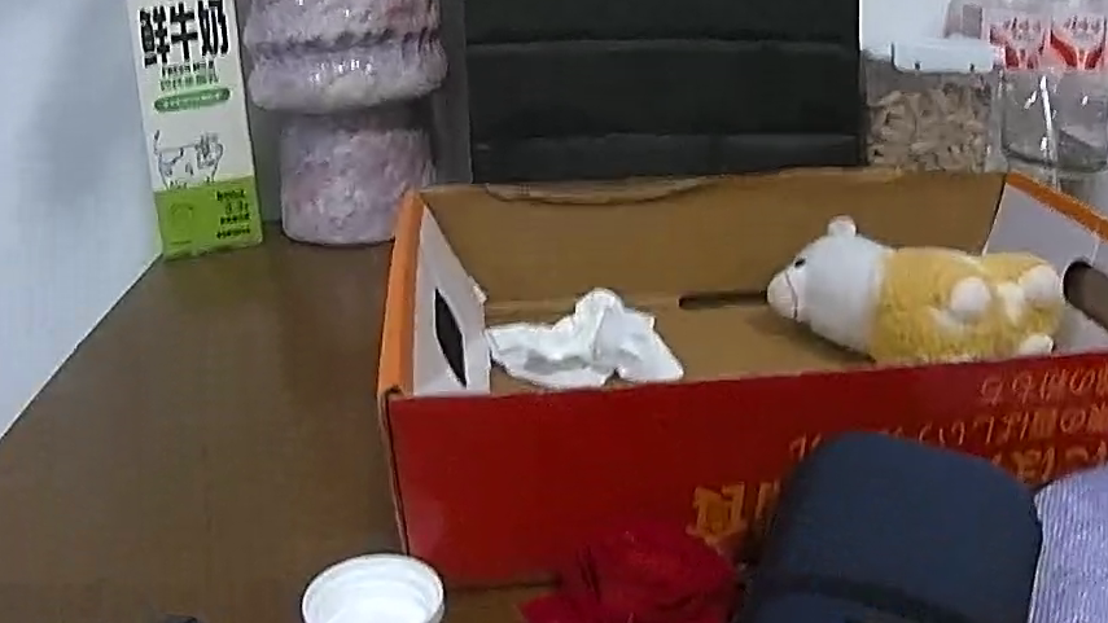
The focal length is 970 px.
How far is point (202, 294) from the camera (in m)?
0.568
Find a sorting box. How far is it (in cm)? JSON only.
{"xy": [831, 428], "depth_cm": 27.9}
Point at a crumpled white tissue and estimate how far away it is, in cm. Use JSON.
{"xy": [591, 337], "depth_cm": 43.0}
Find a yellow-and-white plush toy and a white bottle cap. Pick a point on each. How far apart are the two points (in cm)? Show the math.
Yellow-and-white plush toy: at (922, 305), depth ≈ 37.9 cm
White bottle cap: at (373, 615), depth ≈ 27.0 cm
Offset in the image plane ≈ 23.1 cm
Depth offset = 37.9 - 27.0 = 10.9 cm
Straight-line distance = √(offset in the image plane² + depth offset²) = √(23.1² + 10.9²) = 25.5 cm
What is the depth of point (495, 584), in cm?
30.0
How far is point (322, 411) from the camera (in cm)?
42.3
